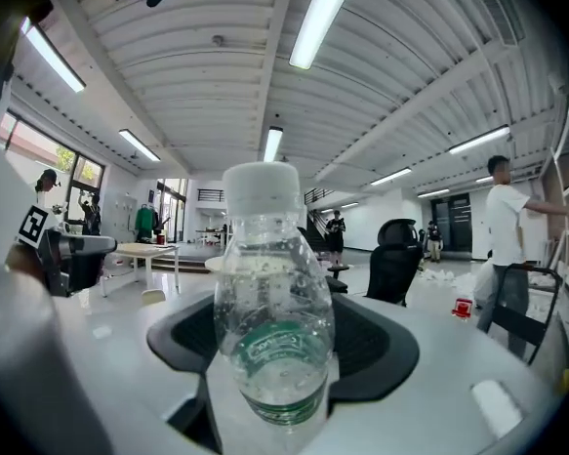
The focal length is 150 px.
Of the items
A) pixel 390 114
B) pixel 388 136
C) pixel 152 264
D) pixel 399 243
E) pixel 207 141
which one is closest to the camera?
pixel 399 243

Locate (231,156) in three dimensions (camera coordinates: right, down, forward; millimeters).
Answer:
(-1268, -1703, 3207)

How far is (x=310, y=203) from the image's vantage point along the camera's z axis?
5.97m

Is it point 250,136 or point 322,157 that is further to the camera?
point 322,157

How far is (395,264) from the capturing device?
0.70m

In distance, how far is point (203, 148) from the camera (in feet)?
9.04

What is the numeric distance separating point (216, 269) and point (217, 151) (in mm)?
2903

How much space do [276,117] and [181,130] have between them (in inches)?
69.44

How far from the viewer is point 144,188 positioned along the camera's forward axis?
3.64 metres

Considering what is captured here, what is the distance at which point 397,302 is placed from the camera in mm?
733

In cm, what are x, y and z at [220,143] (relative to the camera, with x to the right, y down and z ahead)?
(-131.5, -172.4, 260.0)

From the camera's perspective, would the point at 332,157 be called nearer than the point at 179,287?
No

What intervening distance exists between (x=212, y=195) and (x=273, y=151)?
3.78 m

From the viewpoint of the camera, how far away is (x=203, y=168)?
3.74 m

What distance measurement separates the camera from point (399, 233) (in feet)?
2.38

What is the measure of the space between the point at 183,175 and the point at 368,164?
16.679ft

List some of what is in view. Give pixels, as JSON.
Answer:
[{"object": "clear plastic bottle", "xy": [271, 342]}]

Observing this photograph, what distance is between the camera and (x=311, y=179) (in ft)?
14.60
